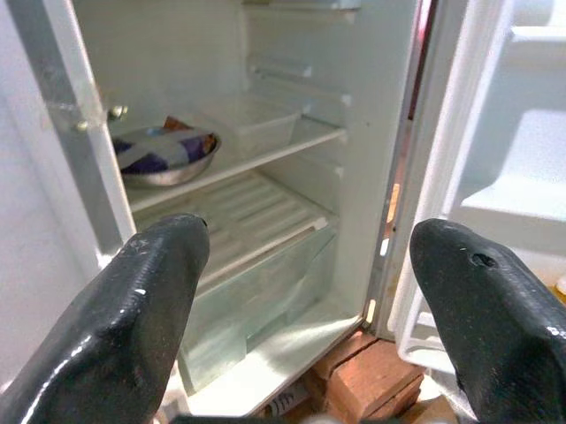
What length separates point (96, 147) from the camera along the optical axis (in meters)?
0.27

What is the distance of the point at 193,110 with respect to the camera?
551 mm

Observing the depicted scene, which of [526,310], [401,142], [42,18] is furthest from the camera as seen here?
[401,142]

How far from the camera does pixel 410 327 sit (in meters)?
0.62

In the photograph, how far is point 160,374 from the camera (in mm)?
72

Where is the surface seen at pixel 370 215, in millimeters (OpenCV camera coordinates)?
(151, 8, 650)

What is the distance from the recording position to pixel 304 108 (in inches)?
25.72

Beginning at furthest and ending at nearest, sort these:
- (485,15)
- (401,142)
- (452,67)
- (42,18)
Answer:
1. (401,142)
2. (452,67)
3. (485,15)
4. (42,18)

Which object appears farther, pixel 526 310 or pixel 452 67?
pixel 452 67

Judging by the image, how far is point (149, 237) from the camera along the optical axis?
77 millimetres

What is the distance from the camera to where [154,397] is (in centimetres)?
7.0

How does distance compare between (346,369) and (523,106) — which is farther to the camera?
(346,369)

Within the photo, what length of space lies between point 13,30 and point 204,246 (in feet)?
0.69

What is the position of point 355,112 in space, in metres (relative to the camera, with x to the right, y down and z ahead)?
(0.111, -0.160, 0.581)

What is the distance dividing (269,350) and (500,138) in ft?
1.77

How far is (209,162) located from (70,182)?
207 millimetres

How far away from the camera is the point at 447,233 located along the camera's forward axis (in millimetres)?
86

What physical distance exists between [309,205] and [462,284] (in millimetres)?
621

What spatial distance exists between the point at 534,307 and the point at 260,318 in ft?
2.13

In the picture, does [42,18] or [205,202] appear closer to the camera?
[42,18]

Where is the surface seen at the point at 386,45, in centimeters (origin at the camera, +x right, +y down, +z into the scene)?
(14.0, -23.2, 49.8)

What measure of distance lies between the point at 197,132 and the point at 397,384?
62.7 cm

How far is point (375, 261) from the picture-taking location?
0.70 meters
